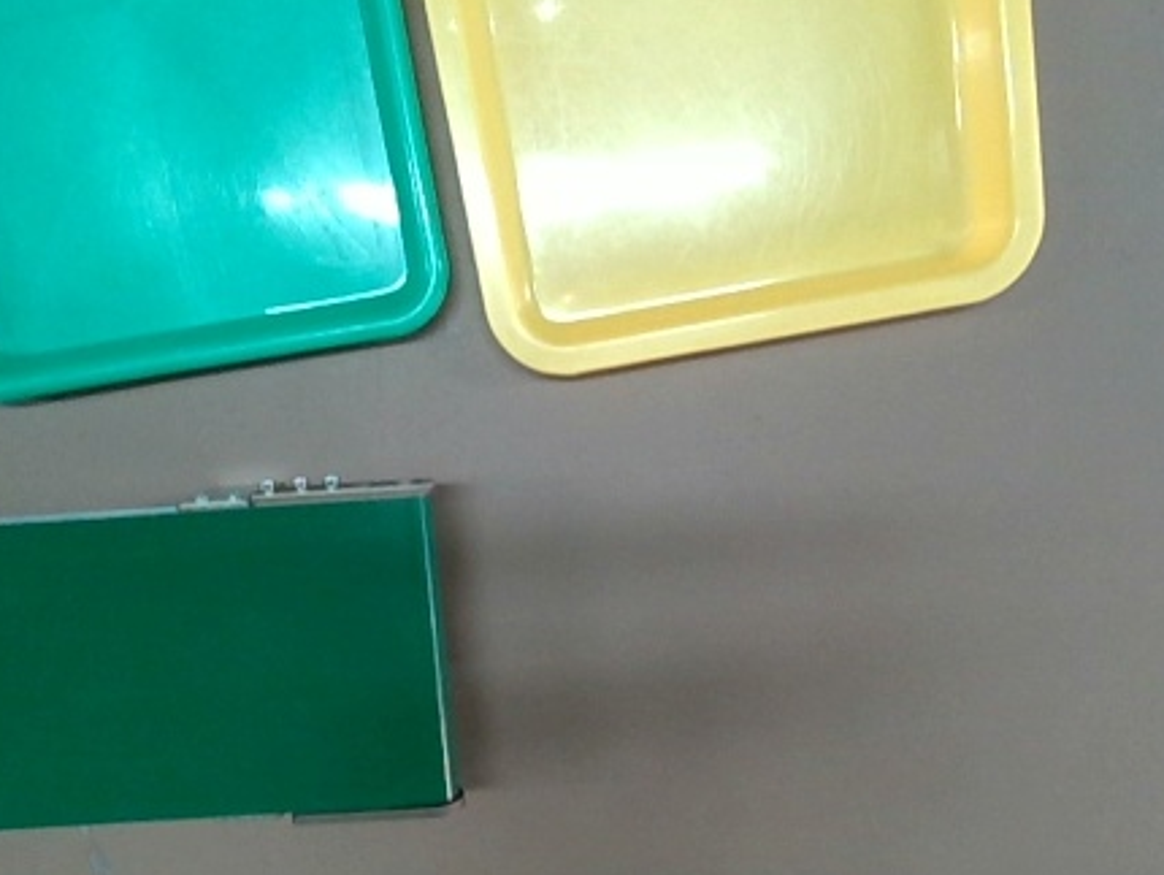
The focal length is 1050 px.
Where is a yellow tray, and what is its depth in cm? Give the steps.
Location: (732, 139)
Endpoints: (459, 158), (1034, 120)
Apparent span = √((1034 - 459)² + (158 - 120)²) = 576 px
True span ≈ 26.4 cm
Depth = focal length × true span / apparent span = 1050 × 26.4 / 576 = 48.1 cm
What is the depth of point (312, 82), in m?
0.493
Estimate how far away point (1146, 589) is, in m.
0.556
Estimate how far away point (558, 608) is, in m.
0.556
